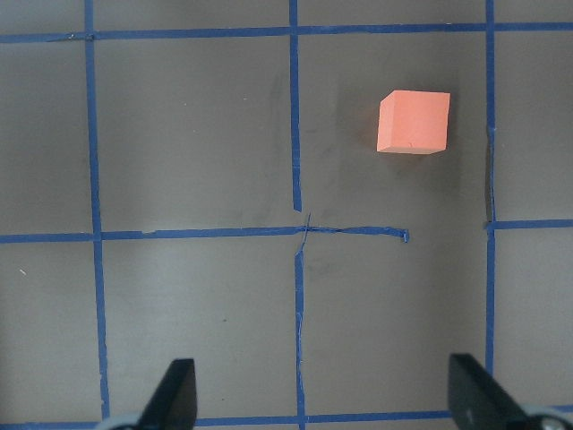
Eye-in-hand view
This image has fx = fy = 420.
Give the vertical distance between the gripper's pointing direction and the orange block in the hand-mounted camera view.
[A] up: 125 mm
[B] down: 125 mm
[A]
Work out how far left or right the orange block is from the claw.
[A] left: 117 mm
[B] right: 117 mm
[B]
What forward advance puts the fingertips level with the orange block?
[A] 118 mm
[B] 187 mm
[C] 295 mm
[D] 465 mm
[C]
